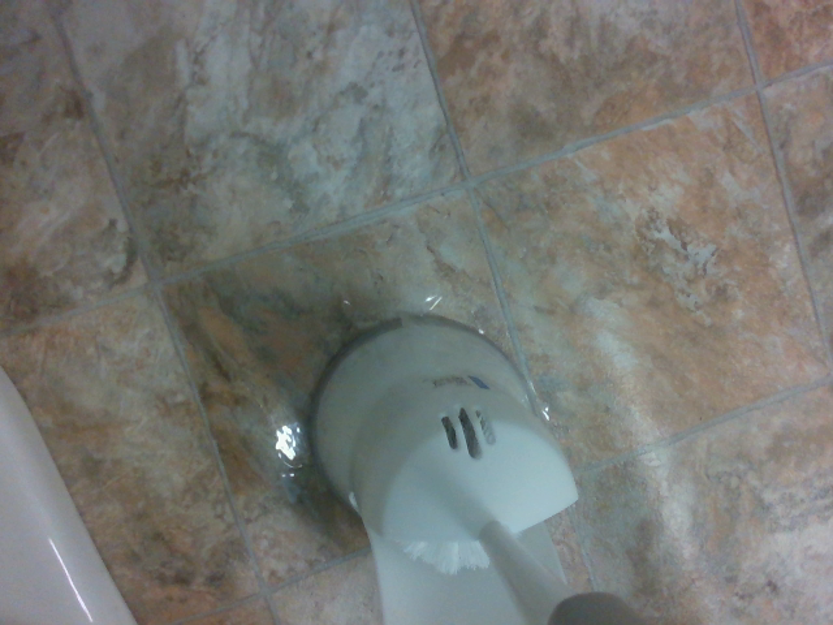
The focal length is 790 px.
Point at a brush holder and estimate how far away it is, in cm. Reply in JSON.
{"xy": [437, 436], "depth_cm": 33.6}
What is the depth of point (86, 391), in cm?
47.2
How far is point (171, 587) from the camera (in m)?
0.490
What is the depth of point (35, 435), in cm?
47.0
